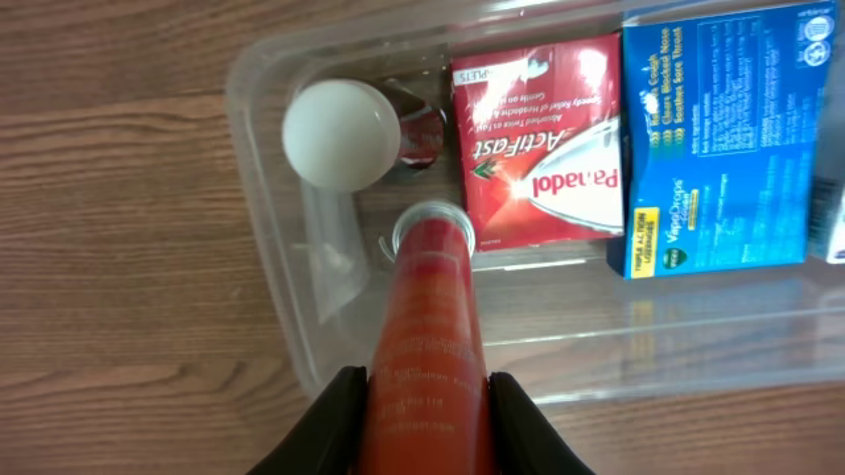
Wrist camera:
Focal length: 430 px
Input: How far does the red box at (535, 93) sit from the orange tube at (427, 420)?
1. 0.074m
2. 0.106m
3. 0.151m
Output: 3.
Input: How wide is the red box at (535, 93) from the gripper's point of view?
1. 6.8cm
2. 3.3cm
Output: 1.
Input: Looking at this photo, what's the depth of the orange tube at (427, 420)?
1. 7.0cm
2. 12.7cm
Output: 1.
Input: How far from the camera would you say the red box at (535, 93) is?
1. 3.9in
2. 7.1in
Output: 2.
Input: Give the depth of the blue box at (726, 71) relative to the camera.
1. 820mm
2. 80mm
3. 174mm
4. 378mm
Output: 3.
